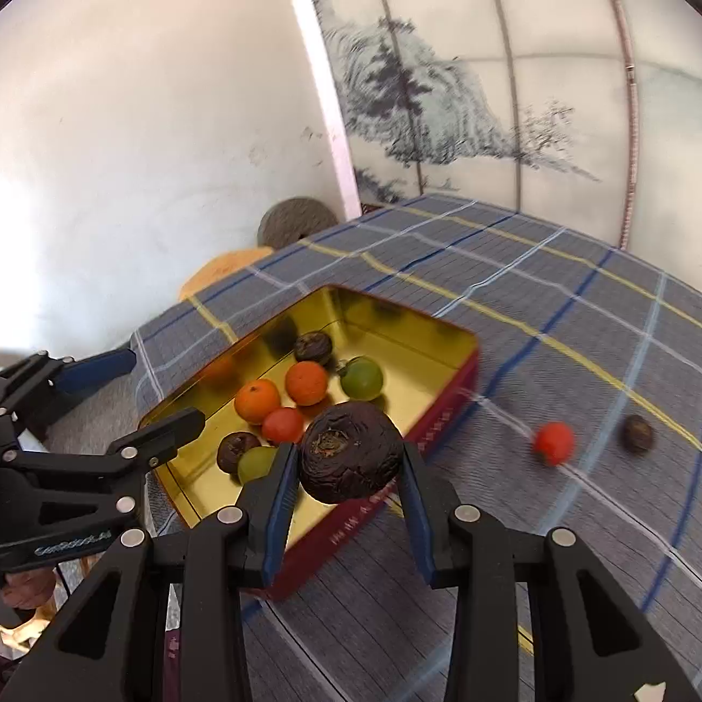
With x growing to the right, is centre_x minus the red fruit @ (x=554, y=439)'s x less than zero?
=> Yes.
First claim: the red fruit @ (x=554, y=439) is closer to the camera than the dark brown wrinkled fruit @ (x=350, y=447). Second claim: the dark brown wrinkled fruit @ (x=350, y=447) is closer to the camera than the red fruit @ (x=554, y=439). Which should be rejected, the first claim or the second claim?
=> The first claim.
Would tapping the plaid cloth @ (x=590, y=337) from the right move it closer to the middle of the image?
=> Yes.
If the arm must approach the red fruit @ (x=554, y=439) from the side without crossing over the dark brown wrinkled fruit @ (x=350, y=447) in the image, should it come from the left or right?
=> Right.
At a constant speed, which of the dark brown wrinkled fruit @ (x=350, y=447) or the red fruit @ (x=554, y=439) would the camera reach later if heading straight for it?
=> The red fruit.
